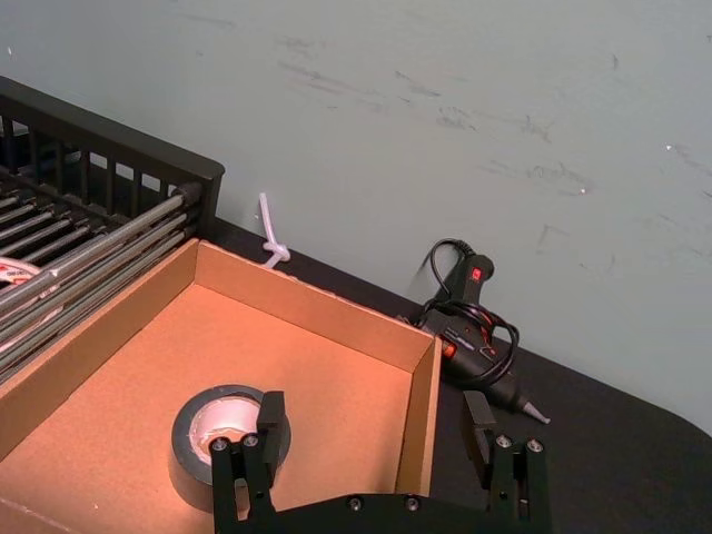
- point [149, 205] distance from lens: 34.1 cm
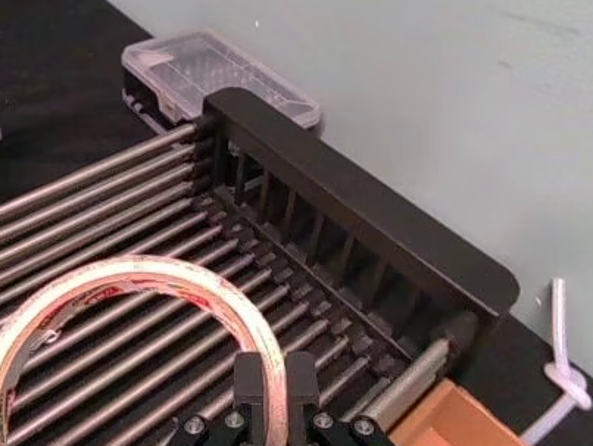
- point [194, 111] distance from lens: 40.9 cm
